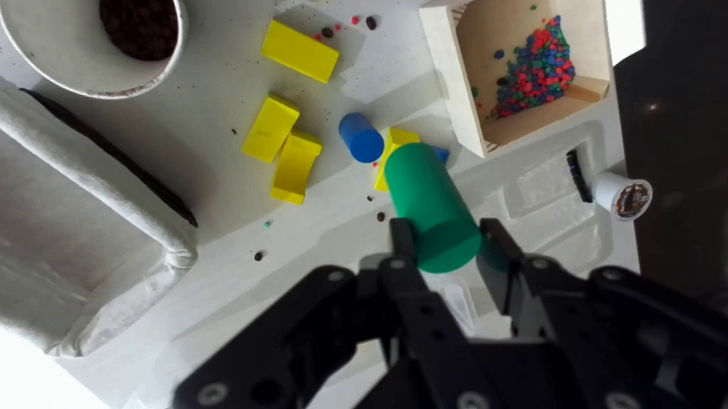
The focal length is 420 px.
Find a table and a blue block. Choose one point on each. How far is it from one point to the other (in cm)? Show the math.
Table: at (335, 221), depth ≈ 42.9 cm
Blue block: at (362, 138), depth ≈ 33.9 cm
Difference across the image ≈ 7.7 cm
Depth difference = 42.9 - 33.9 = 9.0 cm
Total distance = √(difference across the image² + depth difference²) = √(7.7² + 9.0²) = 11.8 cm
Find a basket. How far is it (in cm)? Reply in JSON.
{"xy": [97, 171], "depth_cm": 28.6}
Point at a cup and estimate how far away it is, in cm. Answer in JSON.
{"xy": [69, 40], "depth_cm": 26.3}
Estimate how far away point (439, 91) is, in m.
0.399
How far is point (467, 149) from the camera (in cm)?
43.0
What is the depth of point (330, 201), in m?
0.420
